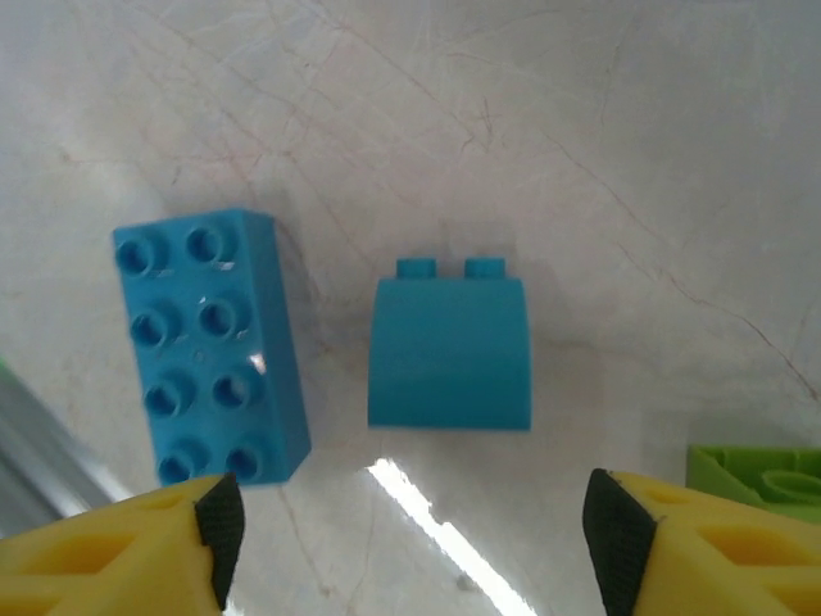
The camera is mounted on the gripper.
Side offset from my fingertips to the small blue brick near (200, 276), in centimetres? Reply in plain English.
Approximately 4.7 centimeters to the left.
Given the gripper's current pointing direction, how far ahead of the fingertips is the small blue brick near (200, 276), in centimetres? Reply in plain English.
3.5 centimeters along the approach axis.
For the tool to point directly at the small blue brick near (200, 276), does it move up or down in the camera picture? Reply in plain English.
Up, toward the small blue brick near (200, 276).
